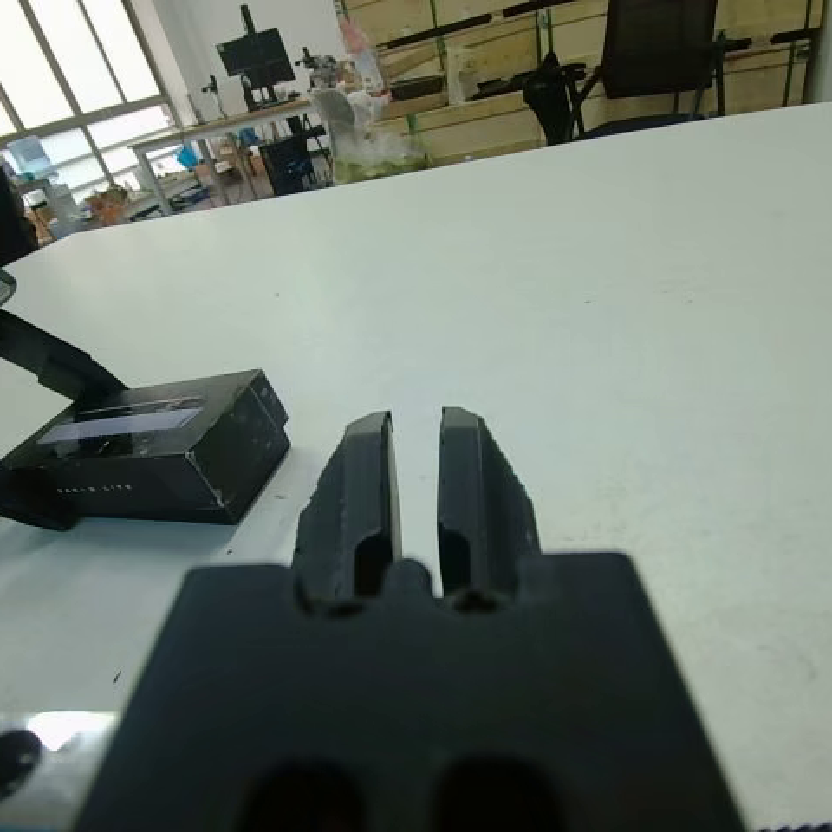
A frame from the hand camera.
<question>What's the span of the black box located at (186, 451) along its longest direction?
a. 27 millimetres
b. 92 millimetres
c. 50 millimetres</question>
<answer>b.</answer>
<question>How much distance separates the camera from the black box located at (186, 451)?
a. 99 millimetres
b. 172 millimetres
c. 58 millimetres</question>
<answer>b.</answer>
